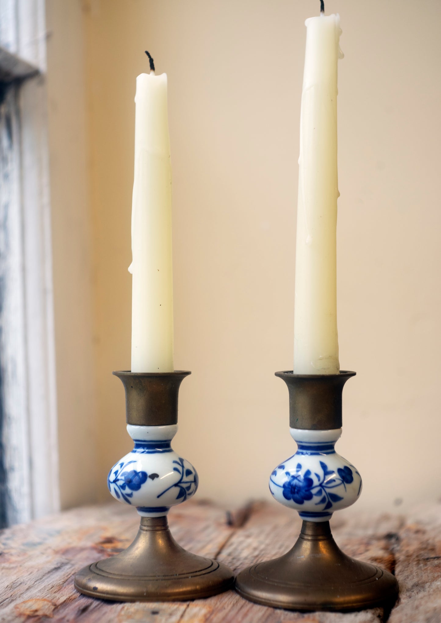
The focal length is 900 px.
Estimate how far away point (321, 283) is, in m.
0.464
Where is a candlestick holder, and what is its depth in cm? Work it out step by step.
Location: (316, 507)
Opposite edges: (312, 376), (318, 608)
Span in pixels = √((318 − 312)² + (608 − 376)²) = 232 px
Real span ≈ 11.7 cm
Depth = focal length × real span / span in pixels = 900 × 11.7 / 232 = 45.4 cm
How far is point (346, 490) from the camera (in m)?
0.446
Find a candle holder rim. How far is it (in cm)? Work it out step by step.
Location: (314, 376)
Opposite edges: (274, 375), (356, 373)
Span in pixels = √((356 − 274)² + (375 − 373)²) = 82 px
Real span ≈ 4.2 cm
Depth = focal length × real span / span in pixels = 900 × 4.2 / 82 = 46.1 cm
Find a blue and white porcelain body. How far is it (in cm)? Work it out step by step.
Location: (316, 476)
Opposite edges: (312, 430), (319, 520)
Span in pixels = √((319 − 312)² + (520 − 430)²) = 90 px
Real span ≈ 4.5 cm
Depth = focal length × real span / span in pixels = 900 × 4.5 / 90 = 45.0 cm
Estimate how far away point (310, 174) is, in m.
0.466
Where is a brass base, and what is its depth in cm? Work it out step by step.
Location: (317, 577)
Opposite edges: (238, 574), (396, 582)
Span in pixels = √((396 − 238)² + (582 − 574)²) = 158 px
Real span ≈ 8.0 cm
Depth = focal length × real span / span in pixels = 900 × 8.0 / 158 = 45.6 cm
